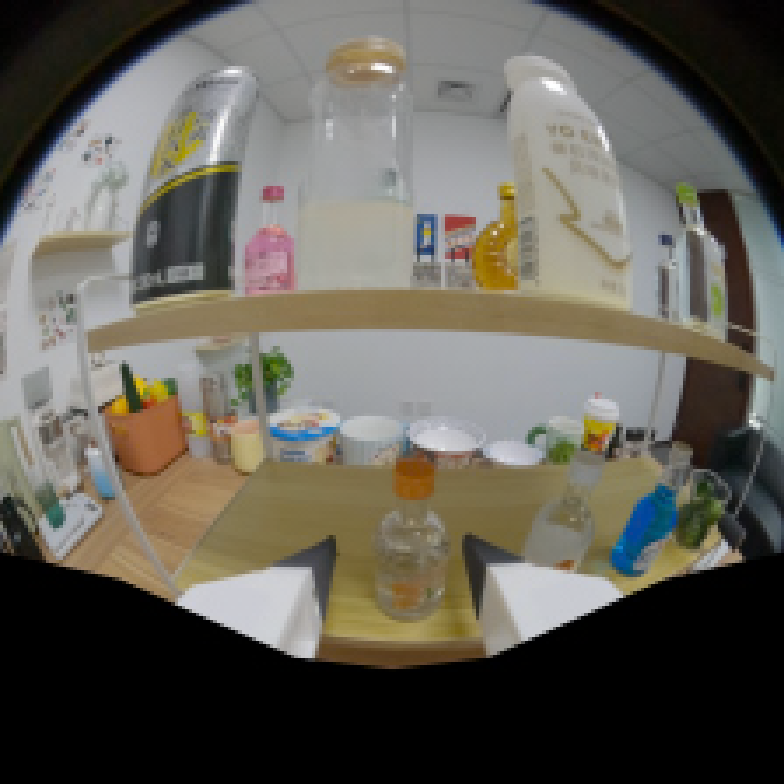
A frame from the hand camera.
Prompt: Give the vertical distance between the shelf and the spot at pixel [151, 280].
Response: Roughly 18.0 centimeters

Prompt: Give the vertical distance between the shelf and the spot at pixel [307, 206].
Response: Roughly 19.8 centimeters

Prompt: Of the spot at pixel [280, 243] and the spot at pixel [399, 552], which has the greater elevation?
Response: The spot at pixel [280, 243]

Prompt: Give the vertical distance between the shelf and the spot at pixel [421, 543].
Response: Roughly 6.2 centimeters

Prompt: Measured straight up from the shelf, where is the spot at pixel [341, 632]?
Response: Roughly 0.0 centimeters

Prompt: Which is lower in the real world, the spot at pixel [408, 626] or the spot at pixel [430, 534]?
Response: The spot at pixel [408, 626]

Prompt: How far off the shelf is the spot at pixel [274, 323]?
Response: Roughly 15.7 centimeters

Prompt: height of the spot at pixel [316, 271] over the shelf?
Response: Roughly 17.4 centimeters

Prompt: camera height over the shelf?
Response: Roughly 16.0 centimeters

